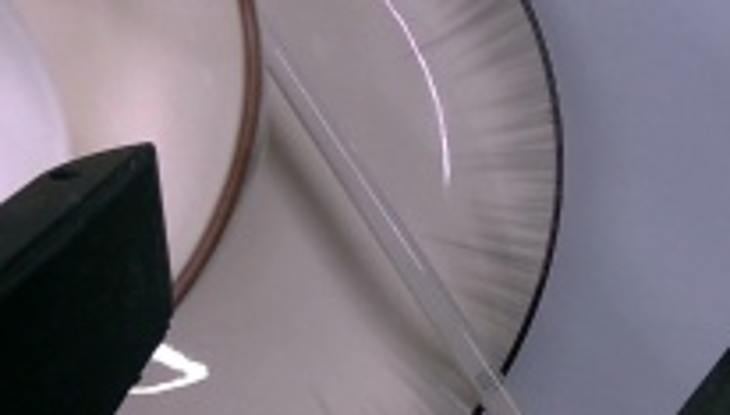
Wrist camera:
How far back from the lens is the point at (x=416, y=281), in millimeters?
I'd estimate 184 mm.

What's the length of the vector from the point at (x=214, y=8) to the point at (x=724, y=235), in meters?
Best guess: 0.148 m.

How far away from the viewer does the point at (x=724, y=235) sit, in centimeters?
That's 20.4 cm.

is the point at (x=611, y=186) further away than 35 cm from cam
No.

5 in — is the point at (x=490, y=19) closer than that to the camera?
No.

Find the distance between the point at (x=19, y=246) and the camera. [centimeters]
The camera is 7.2 cm from the point at (x=19, y=246).

